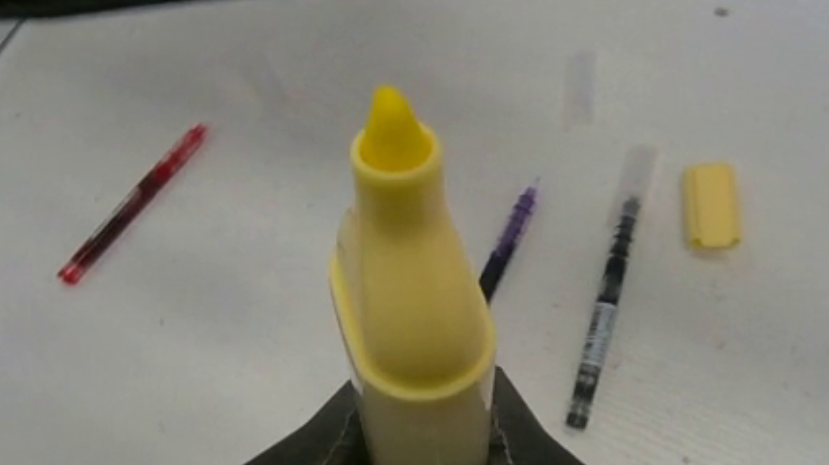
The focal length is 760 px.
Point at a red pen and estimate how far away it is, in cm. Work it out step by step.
Position in the image: (149, 186)
Edge pixels: (63, 281), (205, 125)
Span in pixels = √((205 − 63)² + (281 − 125)²) = 211 px
Physical span ≈ 11.7 cm
Distance = focal length × physical span / span in pixels = 760 × 11.7 / 211 = 42.1 cm
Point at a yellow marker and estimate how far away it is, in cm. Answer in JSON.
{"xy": [408, 298], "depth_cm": 6.6}
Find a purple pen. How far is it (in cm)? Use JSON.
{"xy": [524, 209], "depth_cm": 37.3}
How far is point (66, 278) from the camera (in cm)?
41.5
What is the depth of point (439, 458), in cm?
8.7
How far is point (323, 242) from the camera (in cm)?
39.6
